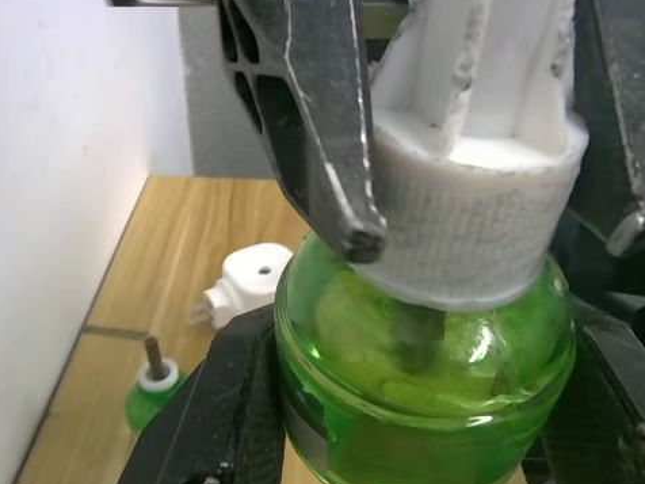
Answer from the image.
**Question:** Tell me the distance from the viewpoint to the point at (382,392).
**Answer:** Approximately 62 mm

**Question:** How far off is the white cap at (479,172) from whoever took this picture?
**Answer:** Approximately 53 mm

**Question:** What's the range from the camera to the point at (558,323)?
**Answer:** Approximately 67 mm

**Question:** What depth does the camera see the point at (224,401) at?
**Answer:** Approximately 65 mm

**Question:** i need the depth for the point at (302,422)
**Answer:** Approximately 72 mm

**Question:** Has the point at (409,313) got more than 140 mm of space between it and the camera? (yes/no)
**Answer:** No

